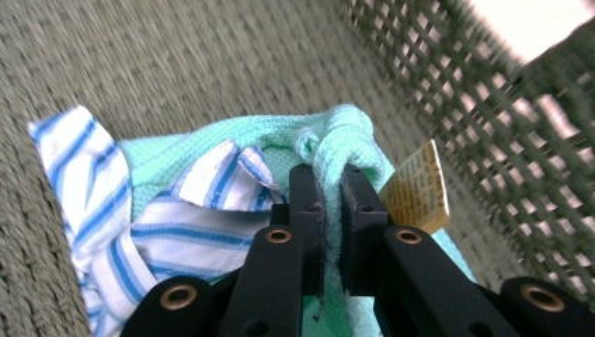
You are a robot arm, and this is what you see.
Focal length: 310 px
[INFO] true distance pixel [69, 115] to the mint green knitted cloth located at [337, 132]: 13.9 centimeters
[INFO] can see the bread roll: no
[INFO] pixel [42, 17] range from camera: 17.7 centimeters
[INFO] pixel [32, 200] distance from the blue-and-white striped cloth located at [105, 183]: 4.3 centimeters
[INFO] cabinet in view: no
